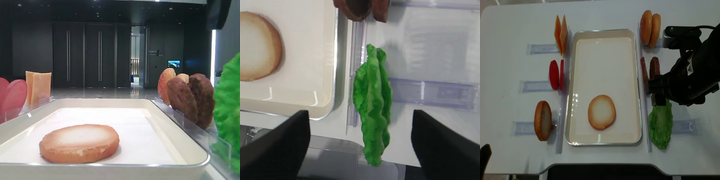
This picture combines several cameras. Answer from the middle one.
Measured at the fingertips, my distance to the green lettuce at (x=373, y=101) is 2 centimetres.
